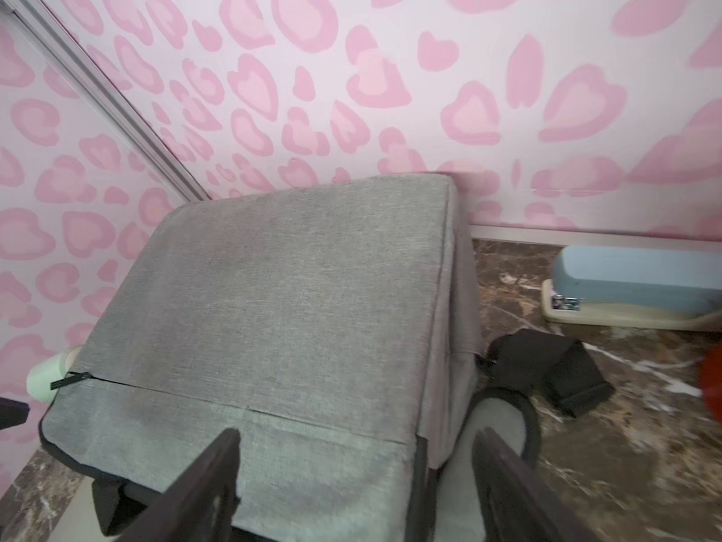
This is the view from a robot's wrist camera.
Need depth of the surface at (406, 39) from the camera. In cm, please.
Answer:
Looks like 27.9 centimetres.
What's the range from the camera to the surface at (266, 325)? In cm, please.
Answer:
Somewhere near 26.1 centimetres.
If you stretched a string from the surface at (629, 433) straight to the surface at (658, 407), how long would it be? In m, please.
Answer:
Just about 0.030 metres.
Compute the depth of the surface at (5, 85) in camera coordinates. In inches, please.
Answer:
15.7 inches.
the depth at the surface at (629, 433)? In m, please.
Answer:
Its depth is about 0.235 metres.
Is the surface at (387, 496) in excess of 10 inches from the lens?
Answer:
no
